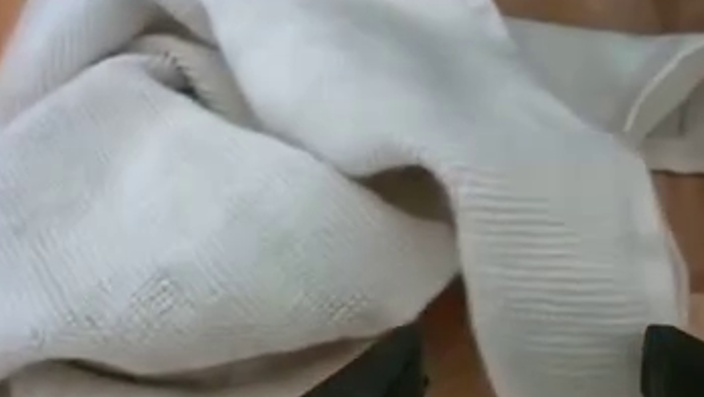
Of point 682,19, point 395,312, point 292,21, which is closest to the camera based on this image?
point 395,312

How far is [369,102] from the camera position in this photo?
133 millimetres

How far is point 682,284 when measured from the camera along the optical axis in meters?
0.111

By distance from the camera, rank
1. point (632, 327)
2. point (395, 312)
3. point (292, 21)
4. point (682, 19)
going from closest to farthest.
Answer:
point (632, 327)
point (395, 312)
point (292, 21)
point (682, 19)

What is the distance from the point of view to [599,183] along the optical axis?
0.364 feet

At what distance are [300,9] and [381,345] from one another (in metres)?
0.109

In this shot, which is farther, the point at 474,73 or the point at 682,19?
the point at 682,19

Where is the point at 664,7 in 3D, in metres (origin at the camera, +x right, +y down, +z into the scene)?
(0.131, -0.081, 0.263)

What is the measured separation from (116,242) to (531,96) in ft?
0.297

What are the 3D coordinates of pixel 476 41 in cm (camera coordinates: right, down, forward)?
(3.6, -4.5, 18.8)

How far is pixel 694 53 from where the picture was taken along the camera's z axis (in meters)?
0.166

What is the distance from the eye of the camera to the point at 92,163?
0.164m

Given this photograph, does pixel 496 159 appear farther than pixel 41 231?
No

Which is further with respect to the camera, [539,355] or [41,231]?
[41,231]

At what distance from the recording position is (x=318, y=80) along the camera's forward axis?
14.7 cm

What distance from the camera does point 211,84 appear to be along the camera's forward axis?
0.206 m

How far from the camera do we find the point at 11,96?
0.203m

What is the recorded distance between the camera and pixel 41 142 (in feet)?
0.553

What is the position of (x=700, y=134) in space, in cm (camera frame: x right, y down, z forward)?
(10.3, -1.9, 18.1)

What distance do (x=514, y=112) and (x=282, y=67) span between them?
6.0 cm

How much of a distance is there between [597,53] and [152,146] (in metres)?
0.136

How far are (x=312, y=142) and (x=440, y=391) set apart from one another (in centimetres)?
6.7

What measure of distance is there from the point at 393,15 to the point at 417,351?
12.8cm
